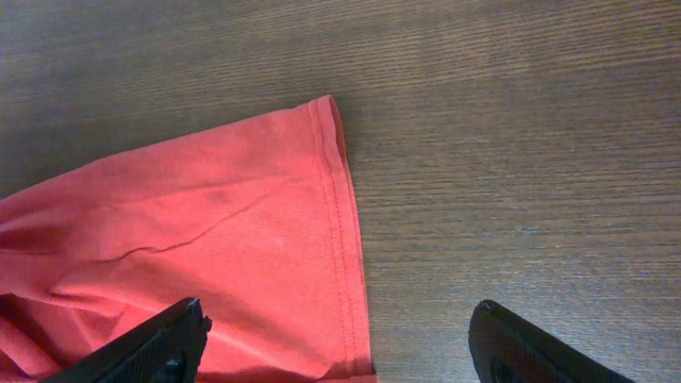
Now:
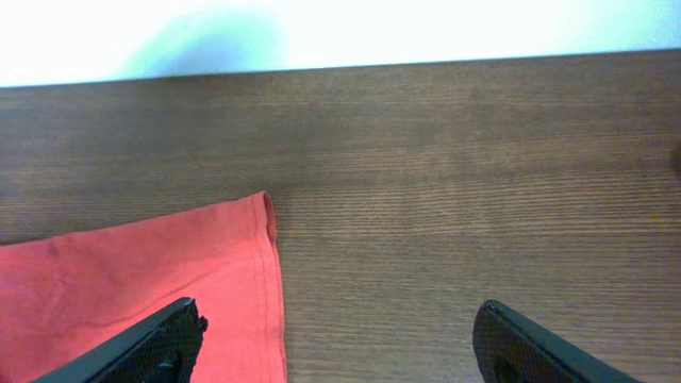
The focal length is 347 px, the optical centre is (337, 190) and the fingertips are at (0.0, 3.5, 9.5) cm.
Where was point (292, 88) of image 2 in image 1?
out of view
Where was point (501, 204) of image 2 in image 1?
[544, 37]
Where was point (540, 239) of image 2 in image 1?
[591, 74]
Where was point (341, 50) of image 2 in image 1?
out of view
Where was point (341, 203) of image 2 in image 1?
[349, 56]
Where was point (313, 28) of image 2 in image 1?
out of view
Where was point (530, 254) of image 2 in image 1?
[578, 93]
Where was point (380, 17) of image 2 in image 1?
out of view
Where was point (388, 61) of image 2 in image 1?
out of view
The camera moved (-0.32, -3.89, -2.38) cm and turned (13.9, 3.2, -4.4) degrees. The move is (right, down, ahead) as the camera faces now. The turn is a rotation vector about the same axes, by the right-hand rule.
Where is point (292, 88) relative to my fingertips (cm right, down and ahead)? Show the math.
Same point in image 1: out of view, so can't triangulate
Estimated depth ≈ 29.8 cm
Right of the camera = (x − centre x) × depth ÷ focal length = (292 − 337) × 29.8 ÷ 347 = -3.9 cm
Down from the camera = (y − centre y) × depth ÷ focal length = (88 − 190) × 29.8 ÷ 347 = -8.8 cm
From the fingertips = (right, down, depth) − fingertips = (-3.9, -8.8, 29.8) − (0.0, 3.5, 9.5) = (-3.9, -12.3, 20.3) cm
Would closing now pinch that exact spot? no
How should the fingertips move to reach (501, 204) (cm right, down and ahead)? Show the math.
Same point in image 1: (544, 37)
Lens distortion: small
With the camera's turn undone = (544, 37) rotated by (-13.9, -3.2, 4.4) degrees = (513, 146)
Shift in y = 146 − 204 = -58 px
Pixels from centre = 146 − 190 = -44 px
Depth = (focal length × move down − pixels from centre × move ahead) ÷ shift = (347 × (-3.89) − (-44) × (-2.38)) ÷ (-58) = (-1349.83 − 104.72) ÷ (-58) = -1454.55 ÷ (-58) = 25.1 cm
Right of the camera = (x − centre x) × depth ÷ focal length = (501 − 337) × 25.1 ÷ 347 = 11.9 cm
Down from the camera = (y − centre y) × depth ÷ focal length = (204 − 190) × 25.1 ÷ 347 = 1.0 cm
From the fingertips = (right, down, depth) − fingertips = (11.9, 1.0, 25.1) − (0.0, 3.5, 9.5) = (11.9, -2.5, 15.6) cm
Would closing now pinch that exact spot? no
